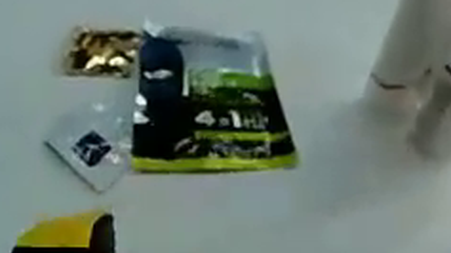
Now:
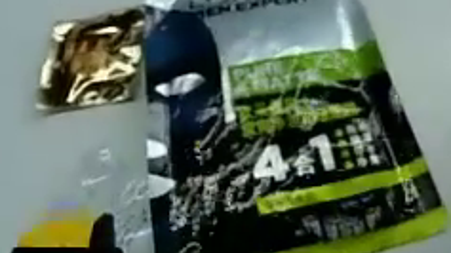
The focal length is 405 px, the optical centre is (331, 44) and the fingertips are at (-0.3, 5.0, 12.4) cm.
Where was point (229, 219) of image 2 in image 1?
[177, 140]
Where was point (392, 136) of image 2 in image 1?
[273, 119]
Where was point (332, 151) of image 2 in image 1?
[239, 118]
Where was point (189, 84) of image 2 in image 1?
[163, 75]
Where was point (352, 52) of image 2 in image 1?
[258, 77]
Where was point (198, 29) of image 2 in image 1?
[173, 49]
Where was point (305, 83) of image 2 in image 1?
[229, 85]
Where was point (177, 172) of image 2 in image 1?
[151, 115]
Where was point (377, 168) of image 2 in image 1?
[263, 130]
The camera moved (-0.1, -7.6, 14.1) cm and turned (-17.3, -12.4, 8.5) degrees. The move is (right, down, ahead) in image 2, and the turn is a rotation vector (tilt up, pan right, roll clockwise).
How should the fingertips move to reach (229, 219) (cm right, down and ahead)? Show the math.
In image 1: (177, 140)
Lens distortion: significant, but it mostly cancels in the depth
Without the rotation = (177, 140) rotated by (17.3, 12.4, -8.5) degrees = (280, 28)
Disparity in y = 28 - 219 = -191 px
Pixels from centre = 28 - 44 = -16 px
Depth = (focal length * move down - pixels from centre * move ahead) / disparity = (405 * (-7.6) - (-16) * 14.1) / (-191) = (-3078 - (-225.6)) / (-191) = -2852.4 / (-191) = 14.9 cm
Right of the camera ≈ -4.1 cm
Down from the camera ≈ 7.1 cm
From the fingertips = (right, down, depth) - fingertips = (-4.1, 7.1, 14.9) - (-0.3, 5.0, 12.4) = (-3.8, 2.1, 2.5) cm
Between the fingers? no
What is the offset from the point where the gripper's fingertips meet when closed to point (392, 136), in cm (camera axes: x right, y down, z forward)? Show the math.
In image 1: (273, 119)
Lens distortion: small
Without the rotation = (273, 119) rotated by (17.3, 12.4, -8.5) degrees = (364, -3)
Disparity in y = -3 - 136 = -139 px
Pixels from centre = -3 - 44 = -47 px
Depth = (focal length * move down - pixels from centre * move ahead) / disparity = (405 * (-7.6) - (-47) * 14.1) / (-139) = (-3078 - (-662.7)) / (-139) = -2415.3 / (-139) = 17.4 cm
Right of the camera = (x - centre x) * depth / focal length = (392 - 331) * 17.4 / 405 = 2.6 cm
Down from the camera = (y - centre y) * depth / focal length = (136 - 44) * 17.4 / 405 = 4.0 cm
From the fingertips = (right, down, depth) - fingertips = (2.6, 4.0, 17.4) - (-0.3, 5.0, 12.4) = (2.9, -1.0, 5.0) cm
Between the fingers? no
